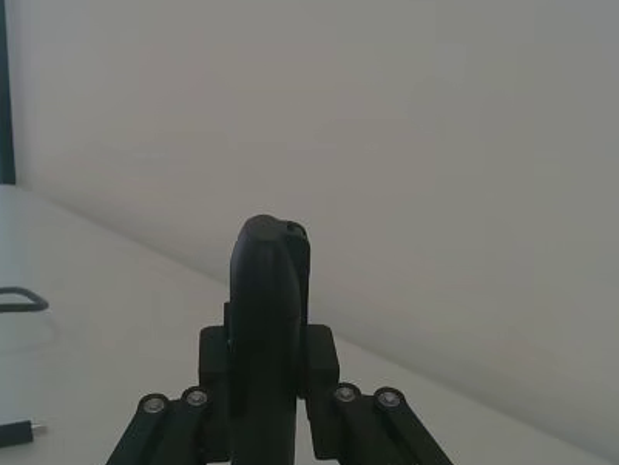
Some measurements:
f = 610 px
How far does pixel x=389, y=292 lie from the point of view of this shot?
[A] 434 mm [B] 276 mm
-> [A]
Camera distance of pixel x=372, y=416?
[A] 146 mm [B] 280 mm
-> [A]
In the actual world, pixel x=570, y=360 is how far from pixel x=62, y=247?
[A] 409 mm [B] 764 mm
-> [A]
Estimate the distance that separates pixel x=30, y=285 and pixel x=389, y=292.
[A] 274 mm [B] 583 mm
-> [A]
